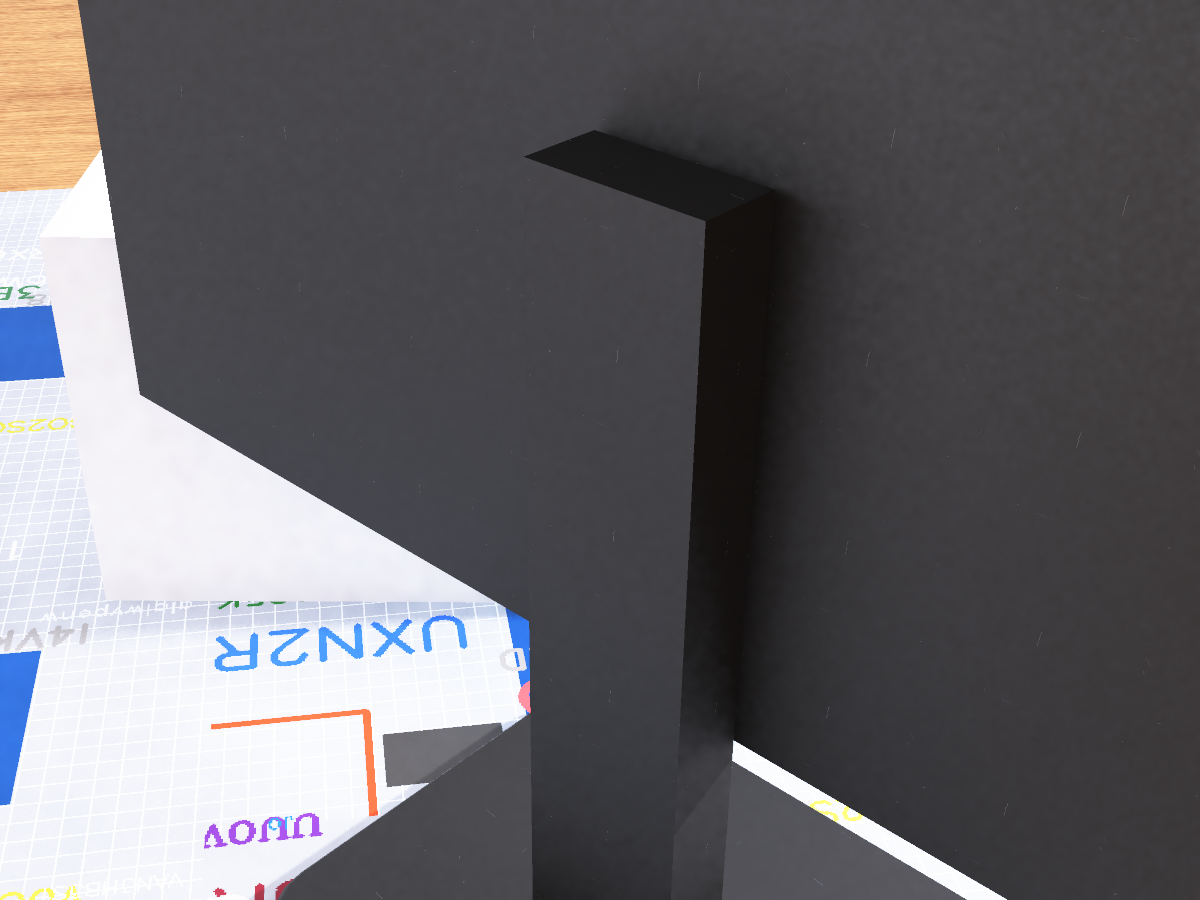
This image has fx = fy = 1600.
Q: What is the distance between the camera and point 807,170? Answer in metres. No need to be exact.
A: 0.35 meters
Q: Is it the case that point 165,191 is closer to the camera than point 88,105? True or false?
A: true
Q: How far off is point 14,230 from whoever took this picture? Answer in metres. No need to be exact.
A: 1.02 meters
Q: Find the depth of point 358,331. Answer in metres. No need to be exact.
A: 0.50 meters
